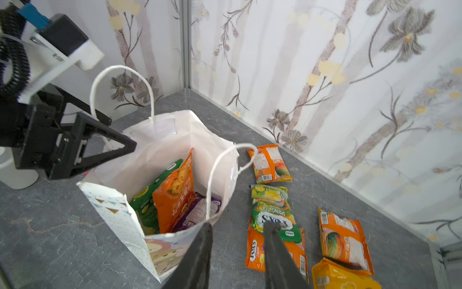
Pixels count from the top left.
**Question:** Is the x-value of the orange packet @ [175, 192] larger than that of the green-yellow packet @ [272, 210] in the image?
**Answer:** No

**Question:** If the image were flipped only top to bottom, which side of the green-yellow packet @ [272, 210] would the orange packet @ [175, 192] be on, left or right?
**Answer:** Left

